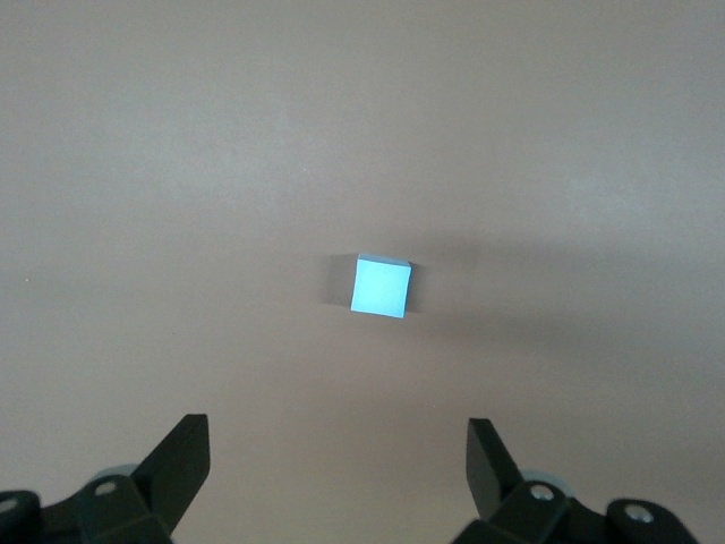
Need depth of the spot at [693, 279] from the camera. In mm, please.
549 mm
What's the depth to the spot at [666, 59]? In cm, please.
51 cm
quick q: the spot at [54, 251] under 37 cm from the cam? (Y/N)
N
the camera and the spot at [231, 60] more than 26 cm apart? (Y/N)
Y
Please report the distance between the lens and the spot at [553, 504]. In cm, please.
10 cm
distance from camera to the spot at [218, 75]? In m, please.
0.51 m
